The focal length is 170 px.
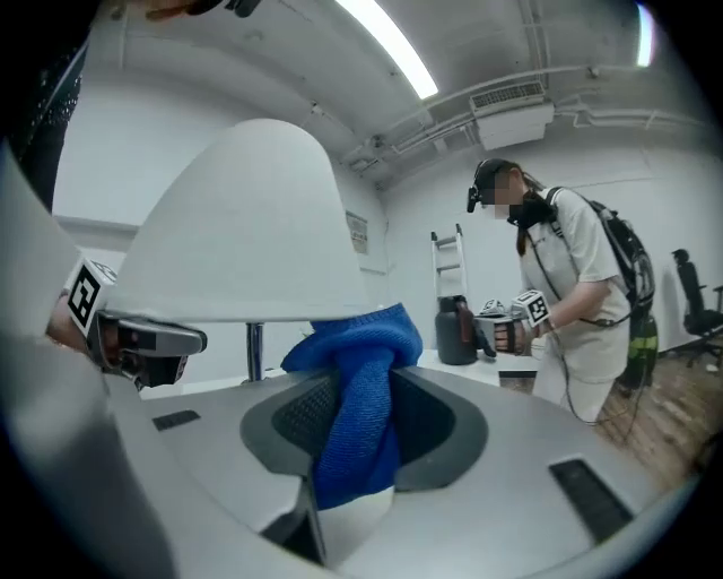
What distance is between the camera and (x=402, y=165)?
2561 mm

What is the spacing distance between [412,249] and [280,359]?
7.370 ft

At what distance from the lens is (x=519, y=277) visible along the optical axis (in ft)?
5.166

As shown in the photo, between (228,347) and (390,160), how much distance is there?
10.309 ft

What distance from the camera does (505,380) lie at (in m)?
1.511

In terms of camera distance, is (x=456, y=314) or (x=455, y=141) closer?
(x=456, y=314)

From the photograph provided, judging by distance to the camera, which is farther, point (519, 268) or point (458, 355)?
point (519, 268)

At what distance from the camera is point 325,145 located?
1.999m

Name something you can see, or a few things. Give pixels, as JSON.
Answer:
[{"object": "blue knitted cloth", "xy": [353, 459]}]

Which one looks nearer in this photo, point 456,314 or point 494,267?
point 456,314

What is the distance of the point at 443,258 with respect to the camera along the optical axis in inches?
87.54

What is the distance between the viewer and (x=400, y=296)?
2622mm

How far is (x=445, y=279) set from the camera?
2178 millimetres

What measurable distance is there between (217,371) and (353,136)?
2.919m

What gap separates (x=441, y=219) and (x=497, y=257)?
93.1 centimetres

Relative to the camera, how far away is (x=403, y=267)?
2.619 meters

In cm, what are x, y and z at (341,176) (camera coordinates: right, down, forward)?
(-33.2, -155.4, 222.8)

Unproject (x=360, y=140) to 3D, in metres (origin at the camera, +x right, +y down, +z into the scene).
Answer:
(-0.052, -1.981, 1.954)
